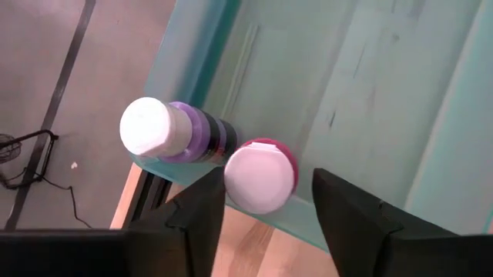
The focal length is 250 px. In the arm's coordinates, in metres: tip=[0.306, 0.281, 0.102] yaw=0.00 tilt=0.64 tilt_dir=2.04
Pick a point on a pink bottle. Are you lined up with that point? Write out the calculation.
Pink bottle: at (261, 175)
Spot straight below the gripper: (271, 184)
Error right in the picture ≈ 0.002 m
Error up in the picture ≈ 0.002 m
Picture right, in the arm's axes = (cos(yaw), sin(yaw)) = (cos(0.00), sin(0.00)) = (1.000, 0.000)
Picture up, in the arm's axes = (-sin(yaw), cos(yaw)) = (0.000, 1.000)
Move = error right * picture right + error up * picture up = 0.002 * (1.000, 0.000) + 0.002 * (0.000, 1.000) = (0.002, 0.002) m
Goal = tip + move = (0.306, 0.281) + (0.002, 0.002) = (0.308, 0.283) m
Distance to move = sqrt(0.002^2 + 0.002^2) = 0.003 m
Lined up (within 0.02 m)? 0.003 < 0.02, so yes
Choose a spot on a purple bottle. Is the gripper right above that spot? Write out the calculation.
Purple bottle: at (166, 134)
Spot straight below the gripper: (271, 184)
Error right in the picture ≈ -0.040 m
Error up in the picture ≈ 0.021 m
Picture right, in the arm's axes = (cos(yaw), sin(yaw)) = (cos(0.00), sin(0.00)) = (1.000, 0.000)
Picture up, in the arm's axes = (-sin(yaw), cos(yaw)) = (0.000, 1.000)
Move = error right * picture right + error up * picture up = -0.040 * (1.000, 0.000) + 0.021 * (0.000, 1.000) = (-0.040, 0.021) m
Goal = tip + move = (0.306, 0.281) + (-0.040, 0.021) = (0.266, 0.302) m
Distance to move = sqrt((-0.040)^2 + 0.021^2) = 0.045 m
Lined up (within 0.02 m)? 0.045 >= 0.02, so no
